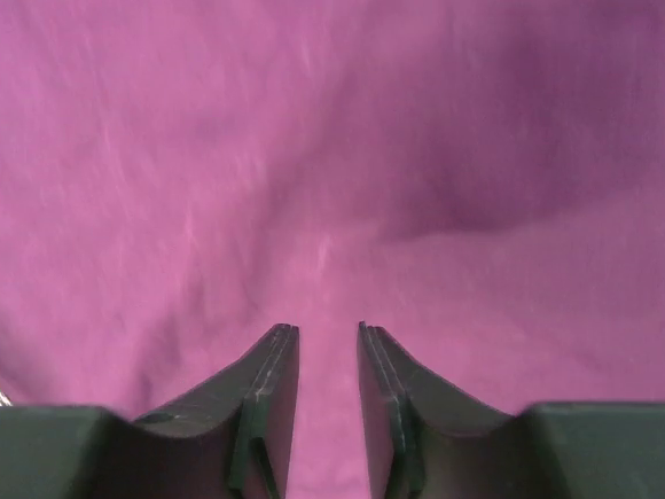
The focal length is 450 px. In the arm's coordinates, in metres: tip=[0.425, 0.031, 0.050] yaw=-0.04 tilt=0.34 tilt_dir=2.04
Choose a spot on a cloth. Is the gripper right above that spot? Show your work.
Cloth: at (331, 204)
Spot straight below the gripper: (337, 266)
Gap right in the picture: about -0.003 m
Gap up in the picture: about 0.026 m
Picture right, in the arm's axes = (cos(yaw), sin(yaw)) = (cos(-0.04), sin(-0.04)) = (0.999, -0.040)
Picture up, in the arm's axes = (-sin(yaw), cos(yaw)) = (0.040, 0.999)
Move = gap right * picture right + gap up * picture up = -0.003 * (0.999, -0.040) + 0.026 * (0.040, 0.999) = (-0.002, 0.026) m
Goal = tip + move = (0.425, 0.031) + (-0.002, 0.026) = (0.423, 0.057) m
Distance to move = sqrt((-0.002)^2 + 0.026^2) = 0.026 m
Lined up (within 0.02 m)? 0.026 >= 0.02, so no
